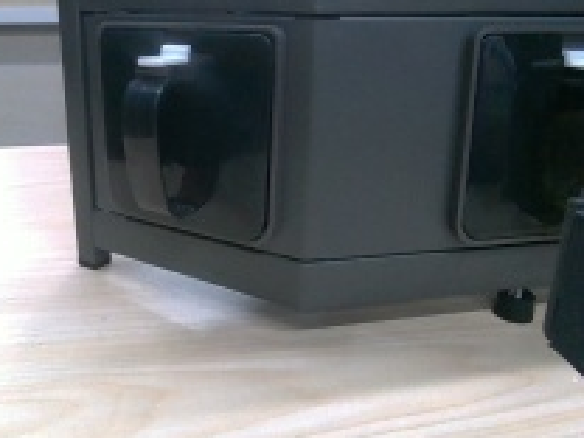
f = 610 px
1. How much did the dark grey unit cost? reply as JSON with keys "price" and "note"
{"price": null, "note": "can't tell the price from the photo"}
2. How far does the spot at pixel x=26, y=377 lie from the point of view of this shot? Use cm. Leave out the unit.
21.9
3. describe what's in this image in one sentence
A dark grey cabinet-like unit with glossy black panels, one with a curved handle, sits on a light wood-grain surface, with a black object partly in view at the right edge.
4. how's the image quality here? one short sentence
It's a bit soft and low-res, but bright enough to make out the main shapes.
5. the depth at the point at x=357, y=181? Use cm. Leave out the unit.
23.5
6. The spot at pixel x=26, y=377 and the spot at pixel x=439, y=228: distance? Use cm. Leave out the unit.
17.0
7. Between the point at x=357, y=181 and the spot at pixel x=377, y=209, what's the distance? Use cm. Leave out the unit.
1.5
